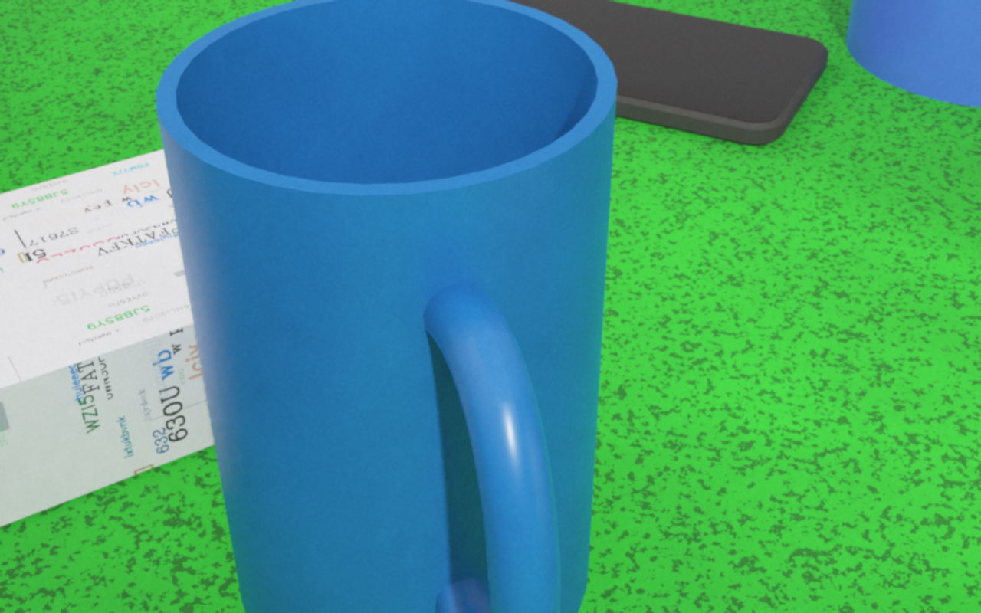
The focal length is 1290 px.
- How far away does the surface at [31, 465] sit from the point where this was shot, in meters? Answer in a sentence.
- The depth of the surface at [31, 465] is 0.272 m.
- I'm trying to figure out if the surface at [314, 75] or the surface at [353, 208] is closer to the camera. Which? Answer in a sentence.
- Measured from the camera, the closer of the surface at [314, 75] and the surface at [353, 208] is the surface at [353, 208].
- Please report the distance between the lens and the surface at [388, 586]. I need it in meters. Answer in a sentence.
- Seen from the camera, the surface at [388, 586] lies at a depth of 0.221 m.
- Compute the norm of the vector from the surface at [388, 586] to the surface at [314, 75]. I need it in meters. Answer in a sentence.
- The Euclidean distance from the surface at [388, 586] to the surface at [314, 75] measures 0.093 m.
- Which one is deeper in the image, the surface at [296, 354] or the surface at [287, 102]? Answer in a sentence.
- Of the surface at [287, 102] and the surface at [296, 354], the more distant from the viewpoint is the surface at [287, 102].
- Compute the norm of the vector from the surface at [296, 354] to the surface at [140, 437]. I need it in meters. Answer in a sentence.
- The straight-line distance between the surface at [296, 354] and the surface at [140, 437] is 0.104 m.
- How far away does the surface at [140, 437] sit from the point where this was shot, in meters? Answer in a sentence.
- The depth at the surface at [140, 437] is 0.284 m.
